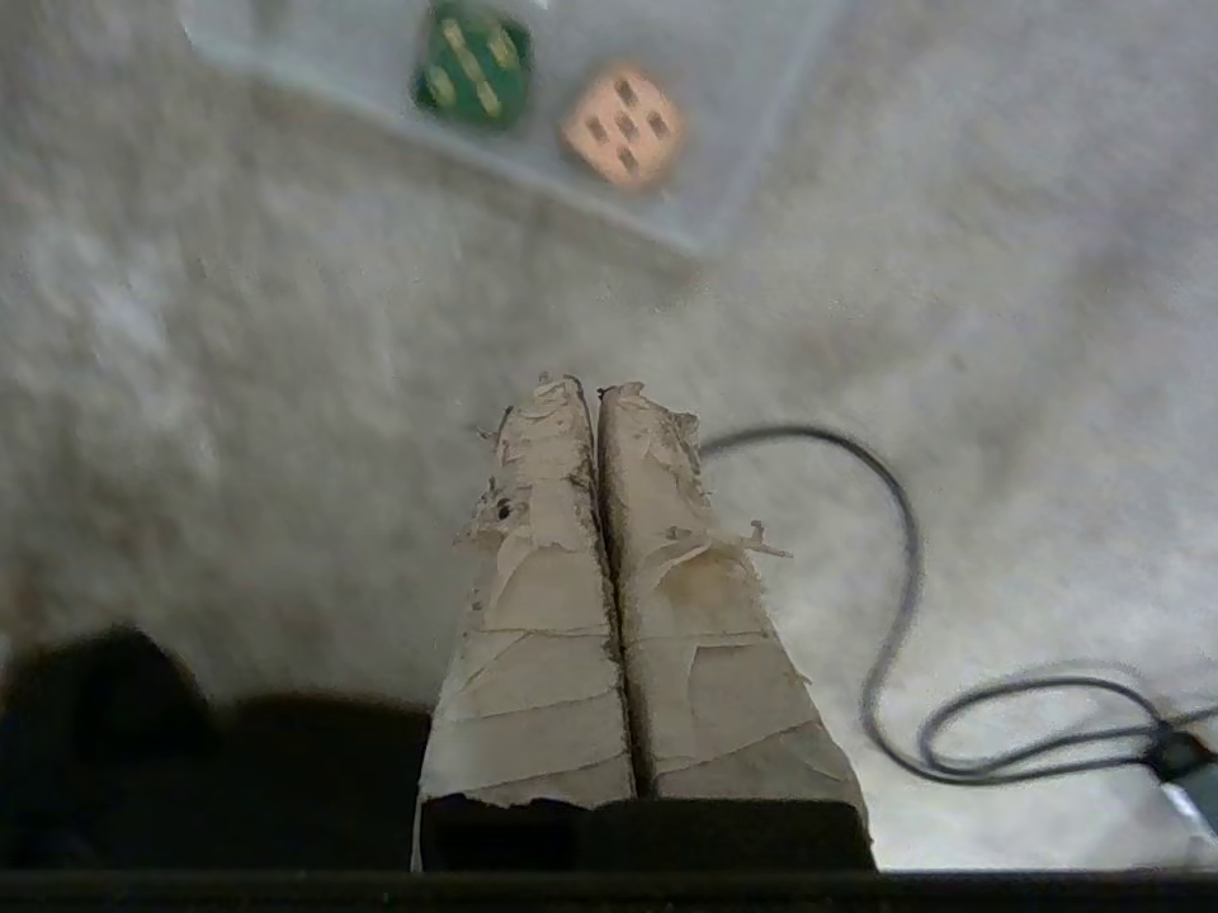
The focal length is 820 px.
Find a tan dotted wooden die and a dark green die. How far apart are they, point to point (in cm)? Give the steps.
Tan dotted wooden die: pixel (622, 128), depth ≈ 39.7 cm
Dark green die: pixel (470, 86), depth ≈ 38.5 cm
Difference across the image ≈ 7.5 cm
Depth difference = 39.7 - 38.5 = 1.2 cm
Total distance = √(difference across the image² + depth difference²) = √(7.5² + 1.2²) = 7.6 cm
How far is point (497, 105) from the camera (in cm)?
39.0
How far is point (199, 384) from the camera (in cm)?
49.5
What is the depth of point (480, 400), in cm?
51.1
